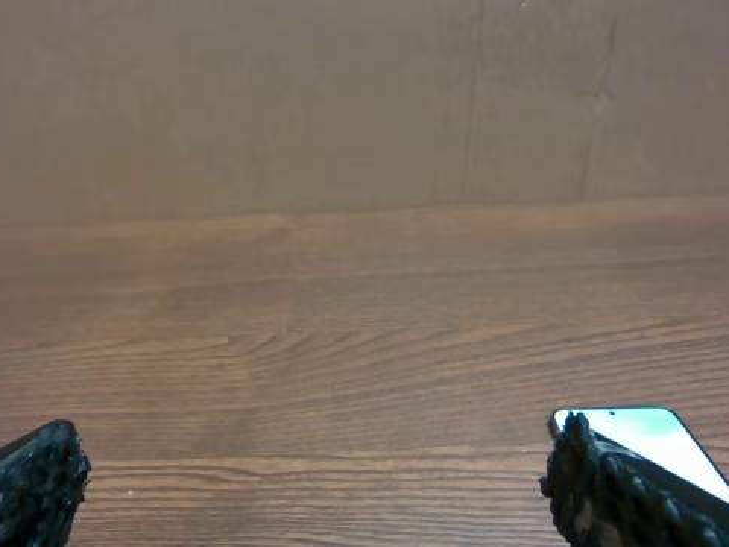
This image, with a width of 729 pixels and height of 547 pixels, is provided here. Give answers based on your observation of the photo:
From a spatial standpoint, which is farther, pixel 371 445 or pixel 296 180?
pixel 296 180

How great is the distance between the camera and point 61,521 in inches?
3.31

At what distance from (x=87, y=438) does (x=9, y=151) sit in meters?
0.452

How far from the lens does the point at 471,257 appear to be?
0.512m

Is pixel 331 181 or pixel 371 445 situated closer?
pixel 371 445

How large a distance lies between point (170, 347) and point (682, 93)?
61.4cm

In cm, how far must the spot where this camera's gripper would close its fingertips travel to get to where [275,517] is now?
19.7

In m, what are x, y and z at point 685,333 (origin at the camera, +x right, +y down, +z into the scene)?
(0.248, 0.047, 0.399)

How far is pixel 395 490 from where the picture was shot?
0.277m

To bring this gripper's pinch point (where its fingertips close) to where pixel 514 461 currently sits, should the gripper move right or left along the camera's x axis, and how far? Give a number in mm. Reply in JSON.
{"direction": "right", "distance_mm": 95}

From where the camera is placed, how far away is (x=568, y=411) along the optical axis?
1.067ft

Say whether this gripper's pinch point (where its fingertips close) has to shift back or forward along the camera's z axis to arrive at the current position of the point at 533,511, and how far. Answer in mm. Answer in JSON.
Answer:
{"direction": "forward", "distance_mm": 171}

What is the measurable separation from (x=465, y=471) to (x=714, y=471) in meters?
0.131

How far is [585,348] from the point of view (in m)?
0.383

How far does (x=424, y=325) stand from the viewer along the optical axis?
0.411 metres

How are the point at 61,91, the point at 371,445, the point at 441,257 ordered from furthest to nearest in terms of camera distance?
the point at 61,91
the point at 441,257
the point at 371,445

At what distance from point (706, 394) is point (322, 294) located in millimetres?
295

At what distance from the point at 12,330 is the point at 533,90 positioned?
0.591 meters

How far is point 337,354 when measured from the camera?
1.248 feet

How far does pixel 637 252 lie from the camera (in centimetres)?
51.4

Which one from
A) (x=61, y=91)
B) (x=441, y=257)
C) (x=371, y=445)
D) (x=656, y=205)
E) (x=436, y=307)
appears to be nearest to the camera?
(x=371, y=445)

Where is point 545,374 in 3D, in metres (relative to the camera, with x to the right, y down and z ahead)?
(0.127, 0.071, 0.358)

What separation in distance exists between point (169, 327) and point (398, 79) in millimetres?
367

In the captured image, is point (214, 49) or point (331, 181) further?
point (331, 181)

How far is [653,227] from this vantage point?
1.855 feet

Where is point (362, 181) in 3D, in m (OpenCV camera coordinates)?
(-0.004, -0.114, 0.615)

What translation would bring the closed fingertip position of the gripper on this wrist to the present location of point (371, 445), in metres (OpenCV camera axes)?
(0.012, 0.072, 0.209)
